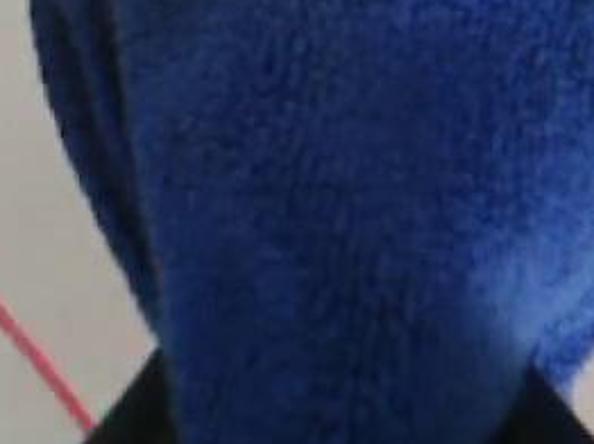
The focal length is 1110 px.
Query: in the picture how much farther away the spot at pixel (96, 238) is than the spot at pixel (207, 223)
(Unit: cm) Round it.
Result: About 8 cm.
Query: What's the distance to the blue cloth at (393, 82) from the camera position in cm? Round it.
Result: About 9 cm.
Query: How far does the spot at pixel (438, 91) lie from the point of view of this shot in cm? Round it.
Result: About 9 cm.
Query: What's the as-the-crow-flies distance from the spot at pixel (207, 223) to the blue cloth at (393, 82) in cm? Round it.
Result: About 2 cm.
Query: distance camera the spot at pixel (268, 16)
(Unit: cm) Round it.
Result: About 9 cm.
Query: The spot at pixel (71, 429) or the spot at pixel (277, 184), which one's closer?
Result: The spot at pixel (277, 184).
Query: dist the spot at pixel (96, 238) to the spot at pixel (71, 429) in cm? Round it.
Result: About 3 cm.
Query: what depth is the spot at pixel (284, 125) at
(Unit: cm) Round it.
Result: About 8 cm.
